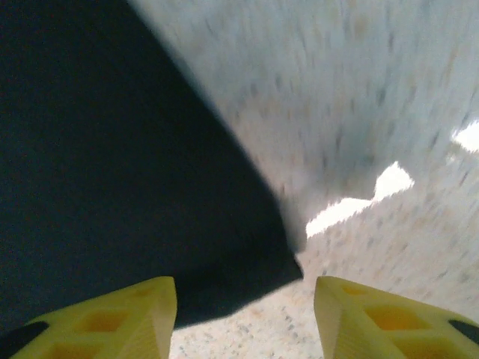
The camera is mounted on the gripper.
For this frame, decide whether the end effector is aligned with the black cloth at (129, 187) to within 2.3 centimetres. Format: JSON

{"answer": false}

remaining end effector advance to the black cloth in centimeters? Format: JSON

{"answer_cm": 4.6}

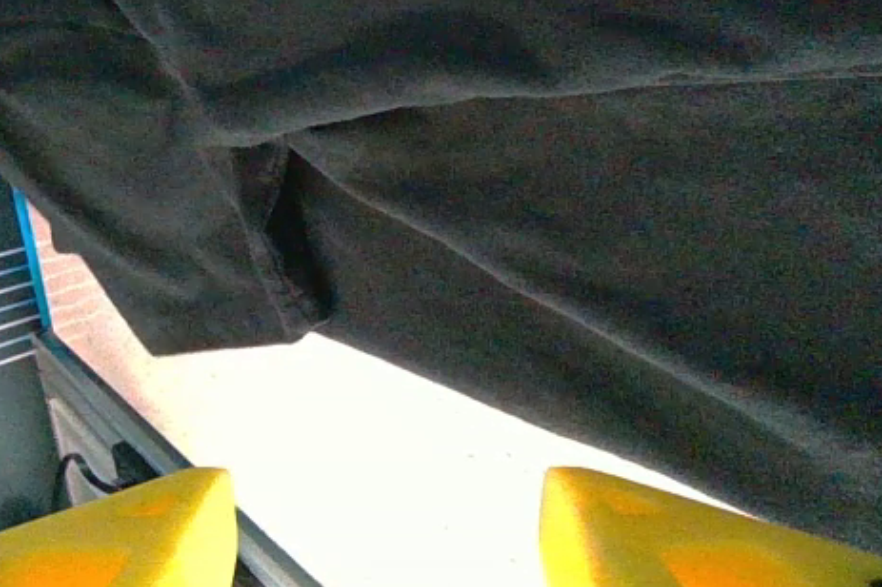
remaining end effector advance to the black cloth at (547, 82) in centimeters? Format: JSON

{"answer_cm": 12.2}

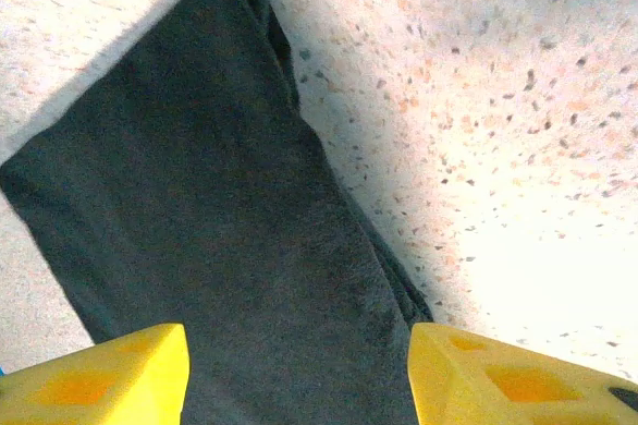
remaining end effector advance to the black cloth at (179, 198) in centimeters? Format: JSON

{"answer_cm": 10.6}

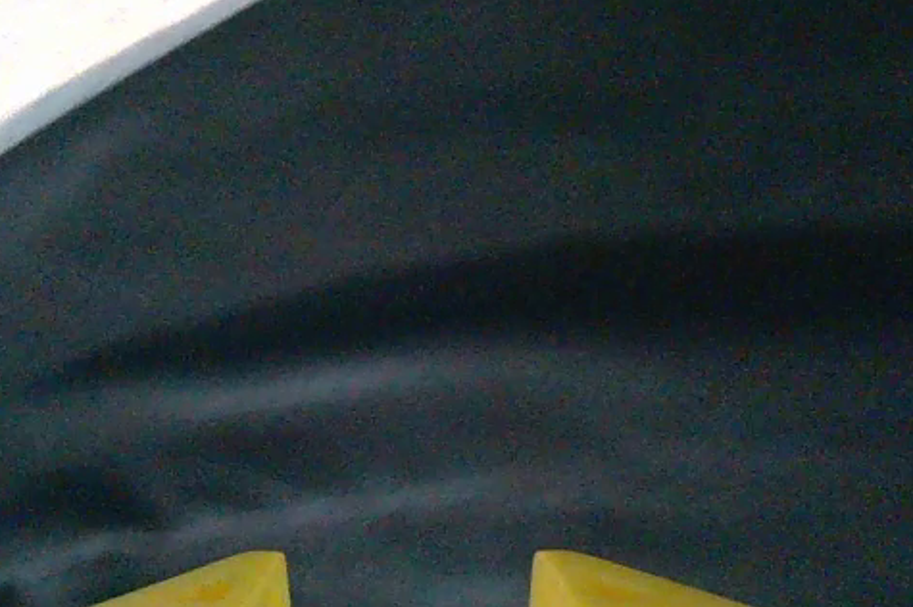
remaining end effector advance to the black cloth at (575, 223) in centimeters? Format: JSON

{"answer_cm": 7.9}

